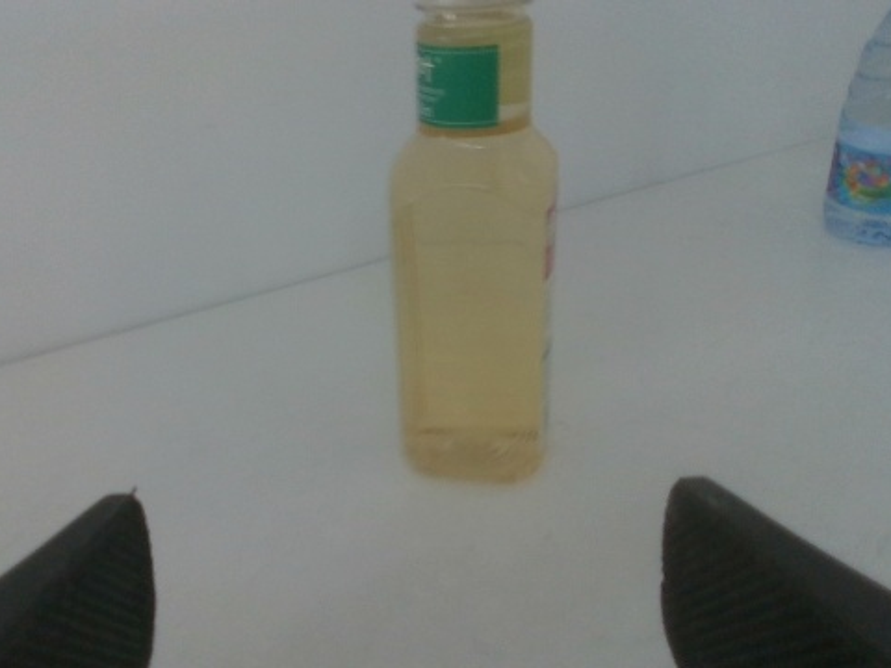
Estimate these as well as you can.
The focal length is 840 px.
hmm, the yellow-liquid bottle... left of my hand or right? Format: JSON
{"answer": "right"}
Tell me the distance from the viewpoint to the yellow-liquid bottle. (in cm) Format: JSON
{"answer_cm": 29.6}
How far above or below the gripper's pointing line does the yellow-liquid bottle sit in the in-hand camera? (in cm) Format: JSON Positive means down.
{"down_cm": -0.9}
